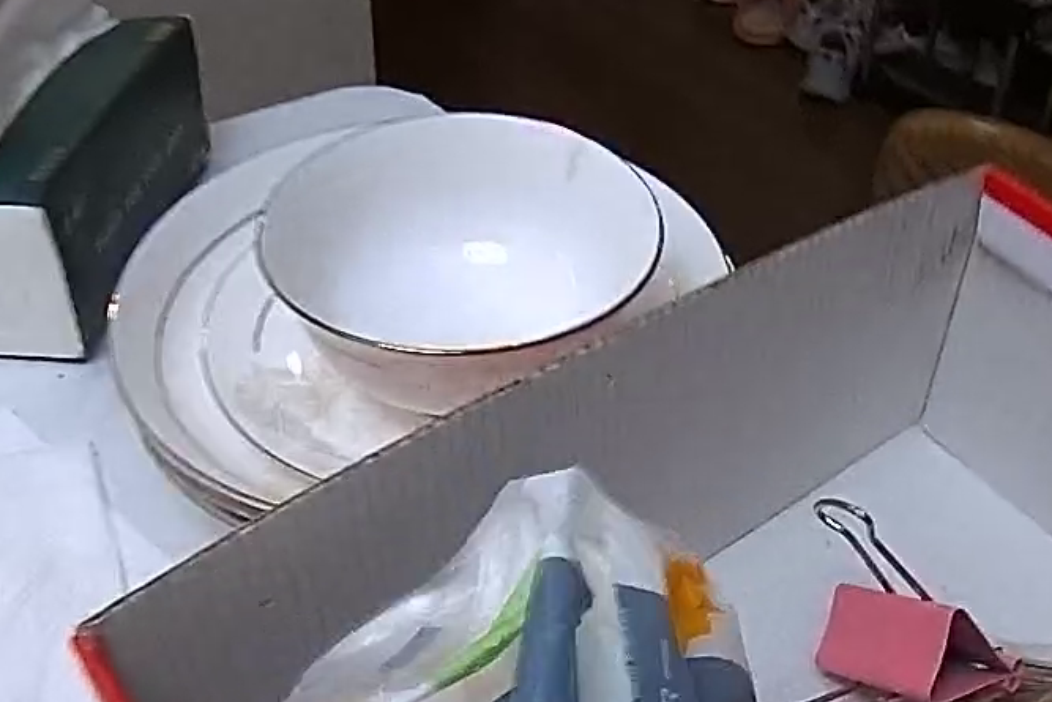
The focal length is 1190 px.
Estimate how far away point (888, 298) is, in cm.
34.0
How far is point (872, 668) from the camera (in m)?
0.307
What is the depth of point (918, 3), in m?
1.973
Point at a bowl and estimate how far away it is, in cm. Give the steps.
Position in the image: (456, 248)
Opposite edges: (307, 323), (619, 158)
Apparent size = √((619 - 307)² + (323 - 158)²) = 353 px
Real size ≈ 10.9 cm
Distance from the camera = focal length · real size / apparent size = 1190 · 10.9 / 353 = 36.7 cm
